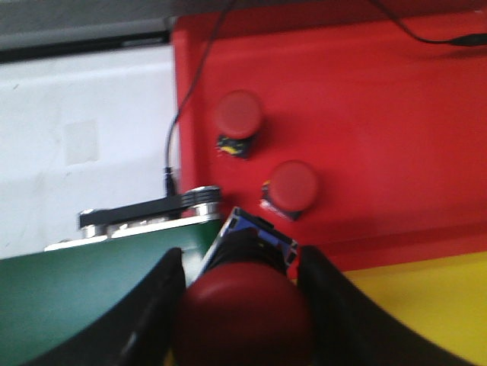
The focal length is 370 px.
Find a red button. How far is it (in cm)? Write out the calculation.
Pixel: (239, 116)
Edge pixels: (232, 92), (244, 138)
Span in the image = √((244 - 232)² + (138 - 92)²) = 48 px
Real span ≈ 3.6 cm
Distance from the camera = focal length · real span / span in the image = 370 · 3.6 / 48 = 27.8 cm
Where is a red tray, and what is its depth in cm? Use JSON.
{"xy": [383, 110], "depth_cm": 36.3}
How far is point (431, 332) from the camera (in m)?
0.32
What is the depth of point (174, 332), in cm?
9.0
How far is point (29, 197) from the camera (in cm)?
35.2
